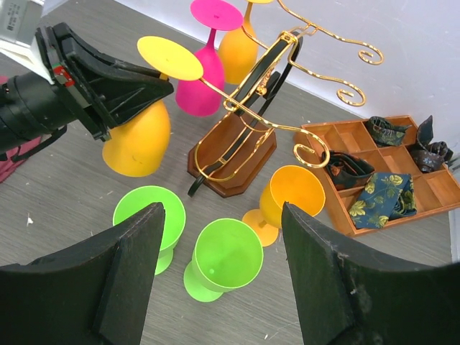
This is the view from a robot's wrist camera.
How far do I shift left or right to line up with the pink goblet at <195, 98> in cm? Use a full sentence.
Taken left-right from the claw, the pink goblet at <195, 98> is located 4.8 centimeters to the left.

What is the remaining forward travel for the fingers to reach the pink goblet at <195, 98> in cm? Use a full sentence.
The axial distance from the jaws to the pink goblet at <195, 98> is 31.4 centimeters.

